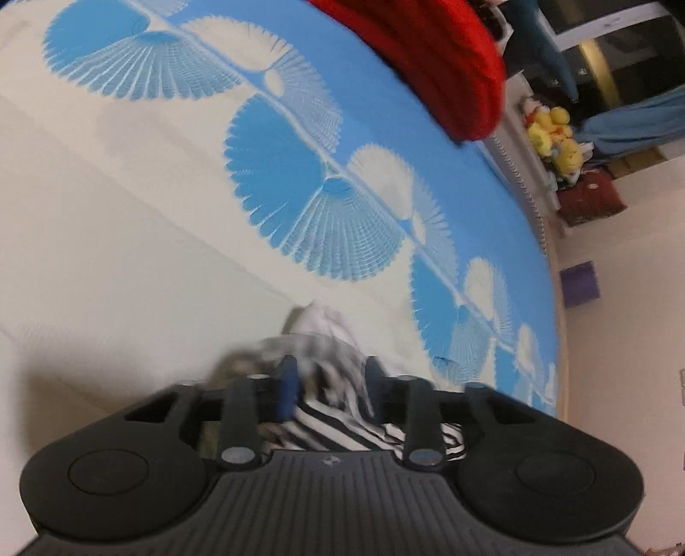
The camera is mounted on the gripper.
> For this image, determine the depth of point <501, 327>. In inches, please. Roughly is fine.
23 in
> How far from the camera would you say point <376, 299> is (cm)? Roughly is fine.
34 cm
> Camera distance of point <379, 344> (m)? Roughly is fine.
0.32 m
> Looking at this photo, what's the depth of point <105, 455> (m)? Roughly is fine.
0.05 m
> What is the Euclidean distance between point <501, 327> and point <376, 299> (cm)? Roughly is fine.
40 cm
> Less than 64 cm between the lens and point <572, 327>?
Nope
